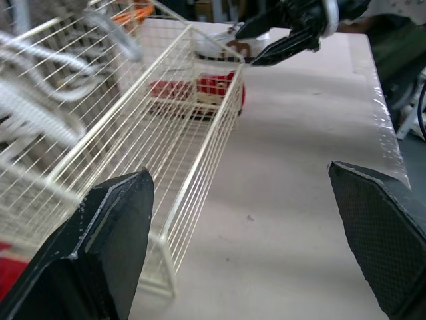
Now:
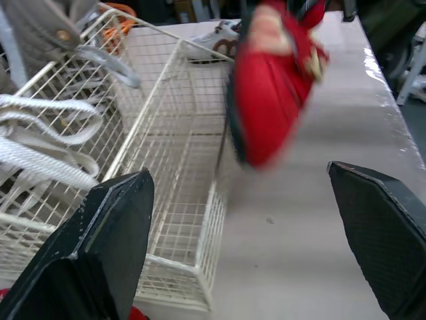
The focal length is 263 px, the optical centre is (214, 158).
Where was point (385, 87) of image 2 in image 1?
[384, 110]
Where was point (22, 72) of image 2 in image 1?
[26, 26]
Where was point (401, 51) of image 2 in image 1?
[407, 85]
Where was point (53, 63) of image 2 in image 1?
[58, 19]
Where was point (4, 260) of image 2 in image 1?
out of view
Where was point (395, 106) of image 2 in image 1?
[391, 129]
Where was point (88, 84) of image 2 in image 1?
[90, 51]
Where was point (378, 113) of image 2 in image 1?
[373, 133]
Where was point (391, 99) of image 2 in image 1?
[388, 122]
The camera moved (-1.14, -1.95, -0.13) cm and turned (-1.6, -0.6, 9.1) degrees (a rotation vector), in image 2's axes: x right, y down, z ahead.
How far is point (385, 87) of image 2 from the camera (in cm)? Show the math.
Same point in image 1: (384, 110)
Lens distortion: small
Corrected for the turn = (384, 110) rotated by (1.6, 0.6, -9.1) degrees = (379, 75)
Disparity in y = 75 − 87 = -12 px
Pixels from centre = 75 − 158 = -83 px
Depth = (focal length × move down − pixels from centre × move ahead) / disparity = (263 × (-1.95) − (-83) × (-0.13)) / (-12) = (-512.85 − 10.79) / (-12) = -523.64 / (-12) = 43.6 cm
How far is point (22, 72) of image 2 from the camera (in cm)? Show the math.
Same point in image 1: (26, 26)
Lens distortion: small
Corrected for the turn = (26, 26) rotated by (1.6, 0.6, -9.1) degrees = (9, 49)
Disparity in y = 49 − 72 = -23 px
Pixels from centre = 49 − 158 = -109 px
Depth = (focal length × move down − pixels from centre × move ahead) / disparity = (263 × (-1.95) − (-109) × (-0.13)) / (-23) = (-512.85 − 14.17) / (-23) = -527.02 / (-23) = 22.9 cm
